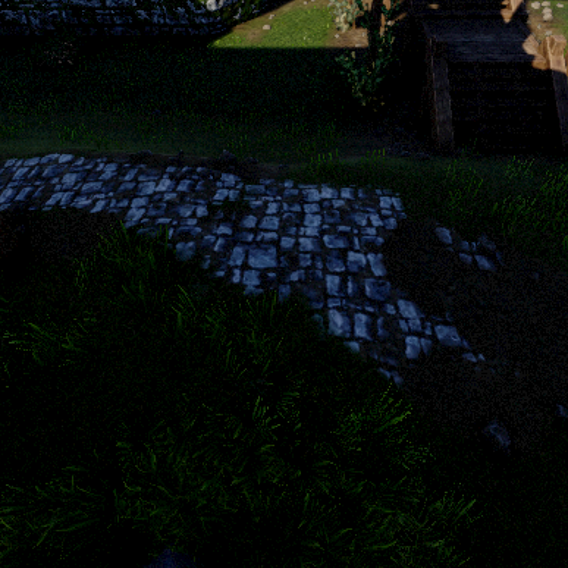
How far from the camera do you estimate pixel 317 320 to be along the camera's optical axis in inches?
241

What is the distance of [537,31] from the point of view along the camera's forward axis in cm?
1443

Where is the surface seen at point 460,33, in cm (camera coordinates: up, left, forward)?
(714, -500, 1209)

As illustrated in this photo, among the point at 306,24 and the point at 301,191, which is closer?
the point at 301,191

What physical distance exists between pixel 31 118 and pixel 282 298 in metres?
11.8

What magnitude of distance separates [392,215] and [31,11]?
684 inches

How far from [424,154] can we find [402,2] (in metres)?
13.0

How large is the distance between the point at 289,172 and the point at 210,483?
5.64 m

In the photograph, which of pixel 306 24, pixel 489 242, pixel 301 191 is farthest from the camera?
pixel 306 24

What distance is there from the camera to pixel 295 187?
8.16m

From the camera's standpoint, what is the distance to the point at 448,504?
16.9ft

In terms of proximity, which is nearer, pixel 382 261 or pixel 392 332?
pixel 392 332

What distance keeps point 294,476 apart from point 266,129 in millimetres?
10223

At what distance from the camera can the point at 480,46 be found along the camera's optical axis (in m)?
11.6

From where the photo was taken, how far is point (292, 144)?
39.3ft

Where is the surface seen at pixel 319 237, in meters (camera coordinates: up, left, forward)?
(0.76, -0.55, 7.11)

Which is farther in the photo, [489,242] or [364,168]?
[364,168]

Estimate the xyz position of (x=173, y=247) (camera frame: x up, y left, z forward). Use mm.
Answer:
(578, 1553, 6812)

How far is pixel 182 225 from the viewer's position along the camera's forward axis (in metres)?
7.17

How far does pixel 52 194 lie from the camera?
318 inches

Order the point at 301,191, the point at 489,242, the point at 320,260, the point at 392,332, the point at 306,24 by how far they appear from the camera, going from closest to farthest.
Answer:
the point at 392,332
the point at 320,260
the point at 489,242
the point at 301,191
the point at 306,24

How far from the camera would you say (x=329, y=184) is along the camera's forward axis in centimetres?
825

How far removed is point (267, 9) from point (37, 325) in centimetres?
1780
